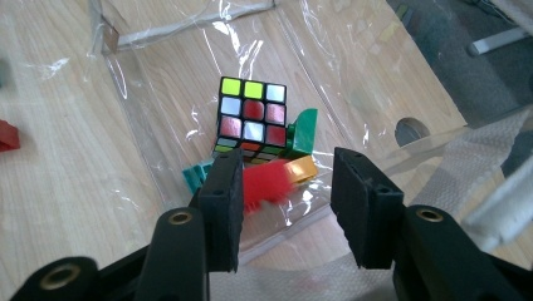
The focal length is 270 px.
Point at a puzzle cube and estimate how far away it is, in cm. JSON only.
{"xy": [252, 109], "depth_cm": 22.1}
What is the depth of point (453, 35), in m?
1.323
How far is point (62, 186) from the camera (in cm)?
22.8
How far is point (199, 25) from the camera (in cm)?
29.7
